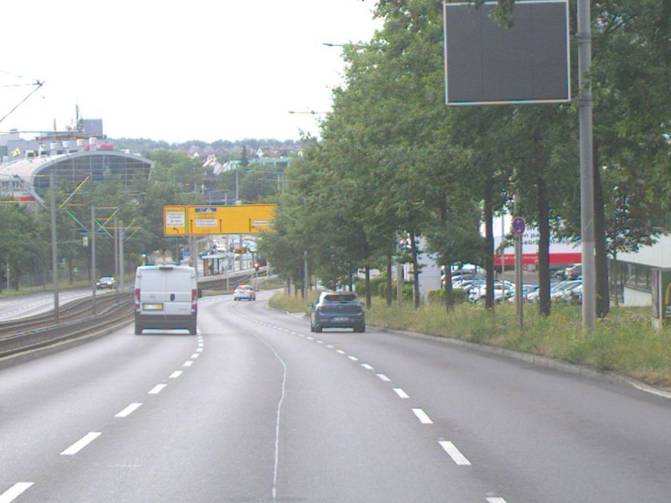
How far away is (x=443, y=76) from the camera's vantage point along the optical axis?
190ft

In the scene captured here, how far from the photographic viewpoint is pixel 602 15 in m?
48.1

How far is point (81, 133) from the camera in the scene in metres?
69.9

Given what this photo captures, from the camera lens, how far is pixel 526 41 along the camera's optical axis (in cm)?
4802

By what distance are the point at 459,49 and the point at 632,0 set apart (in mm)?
3615

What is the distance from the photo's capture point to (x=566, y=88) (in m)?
48.0

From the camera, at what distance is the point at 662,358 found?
120 ft

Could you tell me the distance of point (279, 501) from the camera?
16.6m

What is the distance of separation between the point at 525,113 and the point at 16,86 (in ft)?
70.4

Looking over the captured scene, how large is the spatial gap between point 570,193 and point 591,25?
9.28 meters

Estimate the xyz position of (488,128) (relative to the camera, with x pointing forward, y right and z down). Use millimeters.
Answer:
(50202, 3071, -2460)

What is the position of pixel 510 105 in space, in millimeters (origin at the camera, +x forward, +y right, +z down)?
(47838, 3353, -2785)

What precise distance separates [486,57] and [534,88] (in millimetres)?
1097

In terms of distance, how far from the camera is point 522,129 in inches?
2238

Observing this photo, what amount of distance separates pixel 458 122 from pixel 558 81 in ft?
33.3

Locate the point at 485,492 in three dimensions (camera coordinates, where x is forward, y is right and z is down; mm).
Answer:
(17521, 1052, 1684)

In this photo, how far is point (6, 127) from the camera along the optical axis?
228ft
